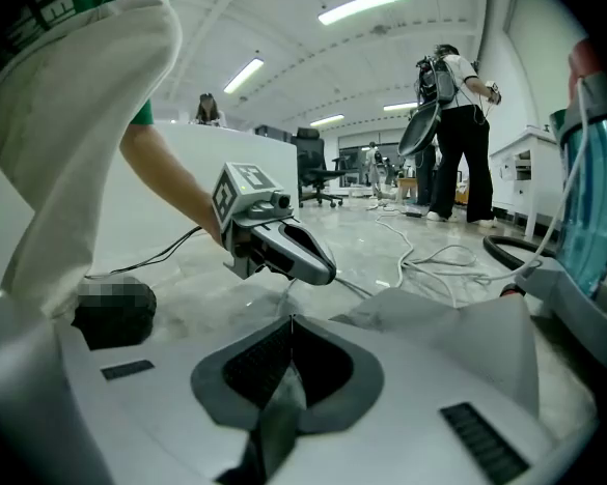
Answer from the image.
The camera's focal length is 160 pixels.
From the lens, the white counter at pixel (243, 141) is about 78.9 centimeters away.
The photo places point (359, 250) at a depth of 46.8 centimeters.
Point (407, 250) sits 44.6 centimeters from the camera.
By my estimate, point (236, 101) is 307.9 centimeters from the camera.
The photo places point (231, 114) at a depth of 373.3 centimeters.
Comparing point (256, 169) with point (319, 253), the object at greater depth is point (256, 169).
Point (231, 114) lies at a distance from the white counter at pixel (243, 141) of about 485.5 centimeters.
